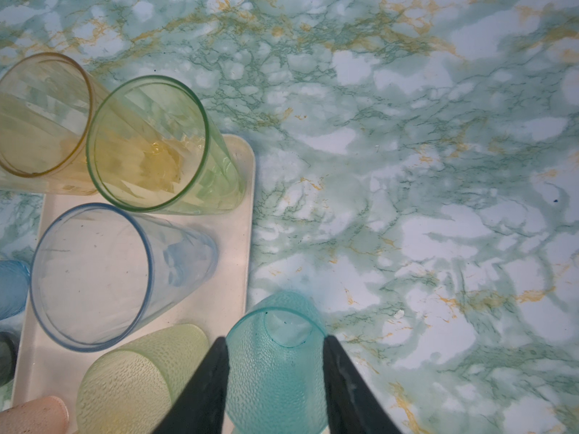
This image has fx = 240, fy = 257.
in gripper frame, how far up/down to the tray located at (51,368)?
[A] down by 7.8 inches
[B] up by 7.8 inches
A
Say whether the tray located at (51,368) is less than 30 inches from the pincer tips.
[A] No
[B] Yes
B
